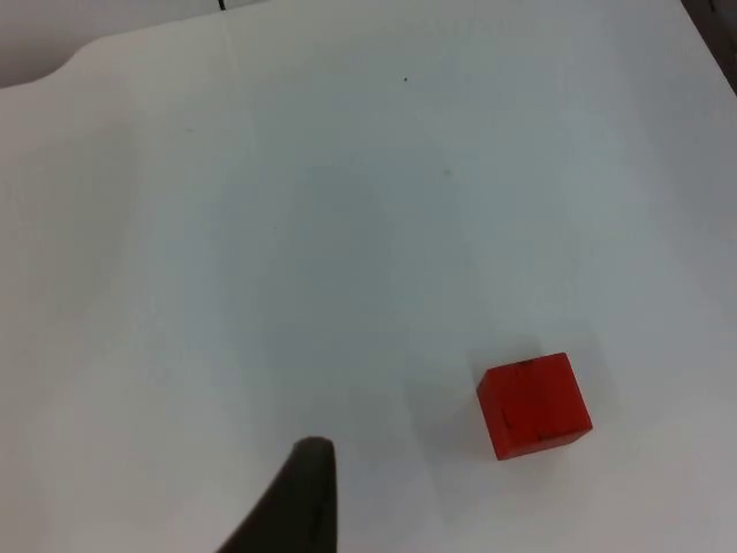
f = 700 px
[request] The red block @ (532, 403) less wide than 4 centimetres?
(A) Yes
(B) No
[reply] B
[request] Work out how far the red block @ (532, 403) is from the camera's viewpoint.
(A) 27 centimetres
(B) 41 centimetres
[reply] B
